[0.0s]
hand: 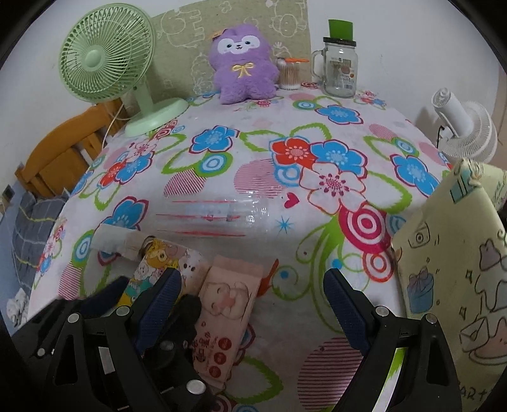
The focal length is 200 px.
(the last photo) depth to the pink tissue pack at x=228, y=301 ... 0.121 m
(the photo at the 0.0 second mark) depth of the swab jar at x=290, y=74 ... 0.361 m
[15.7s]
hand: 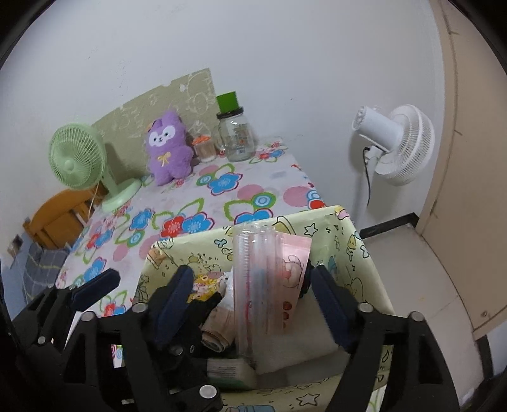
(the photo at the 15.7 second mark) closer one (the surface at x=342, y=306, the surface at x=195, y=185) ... The surface at x=342, y=306
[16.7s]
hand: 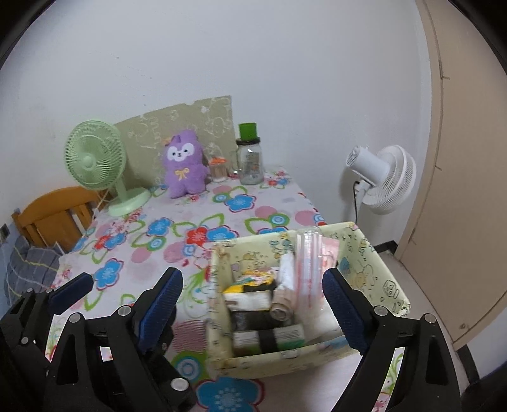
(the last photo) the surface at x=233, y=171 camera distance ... 0.712 m
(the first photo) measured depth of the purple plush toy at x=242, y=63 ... 0.305 m
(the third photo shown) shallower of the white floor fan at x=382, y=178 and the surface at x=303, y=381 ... The surface at x=303, y=381
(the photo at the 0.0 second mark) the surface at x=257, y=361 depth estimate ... 0.103 m
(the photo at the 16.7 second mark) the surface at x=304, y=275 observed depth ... 0.200 m
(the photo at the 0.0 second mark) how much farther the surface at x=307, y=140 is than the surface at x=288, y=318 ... 0.121 m
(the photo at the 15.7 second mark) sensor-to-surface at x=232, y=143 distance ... 0.486 m
